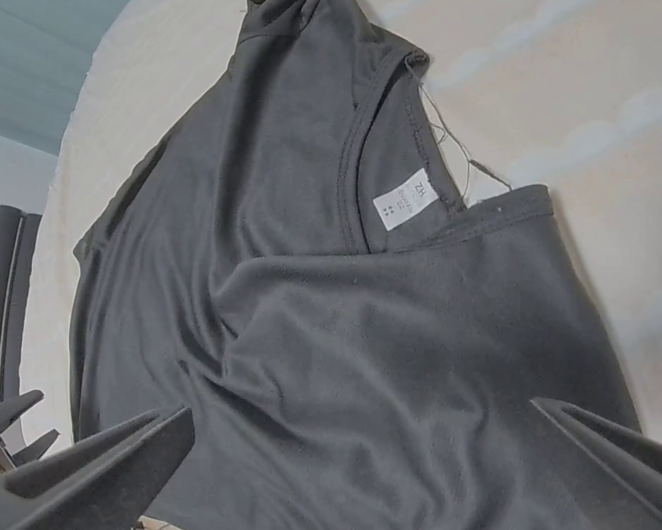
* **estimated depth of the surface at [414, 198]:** 7.1 inches
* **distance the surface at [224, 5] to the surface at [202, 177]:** 10.7 inches
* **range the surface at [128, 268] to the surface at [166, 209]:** 3.6 inches
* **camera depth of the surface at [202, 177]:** 12.4 inches
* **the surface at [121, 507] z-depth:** 2.5 inches
